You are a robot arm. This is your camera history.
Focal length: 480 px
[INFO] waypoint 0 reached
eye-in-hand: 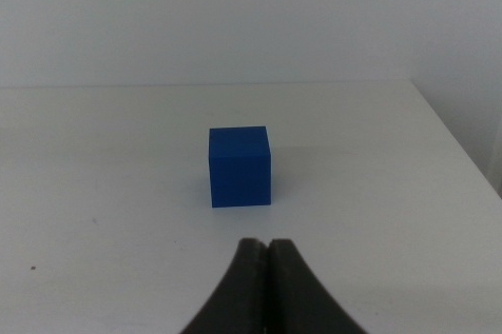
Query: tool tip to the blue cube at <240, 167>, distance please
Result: Approximately 26.5 centimetres.
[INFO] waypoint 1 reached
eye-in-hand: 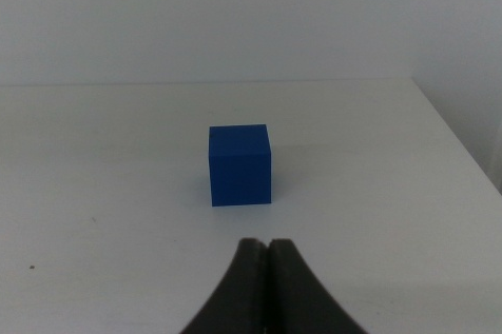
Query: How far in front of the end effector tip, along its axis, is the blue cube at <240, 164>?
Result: Still 25.3 centimetres.
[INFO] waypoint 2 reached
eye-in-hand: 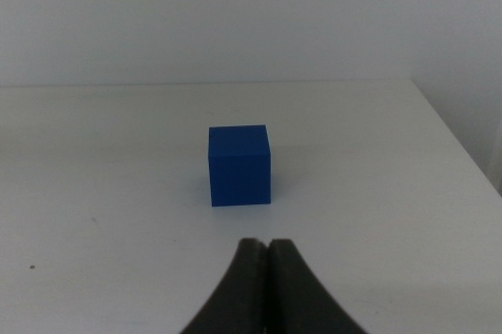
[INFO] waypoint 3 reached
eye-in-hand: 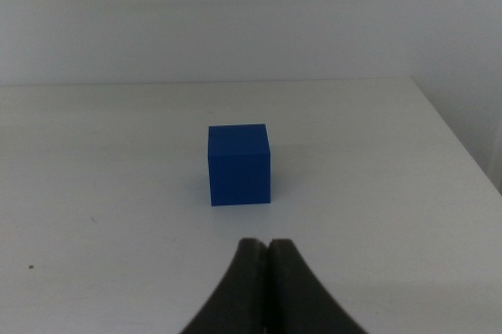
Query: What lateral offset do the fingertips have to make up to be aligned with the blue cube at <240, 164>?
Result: That's 0.7 centimetres to the left.
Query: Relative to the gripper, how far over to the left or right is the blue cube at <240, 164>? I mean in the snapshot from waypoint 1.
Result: I'd say 0.7 centimetres to the left.
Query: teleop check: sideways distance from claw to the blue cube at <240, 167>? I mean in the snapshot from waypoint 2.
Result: Estimate: 0.7 centimetres to the left.
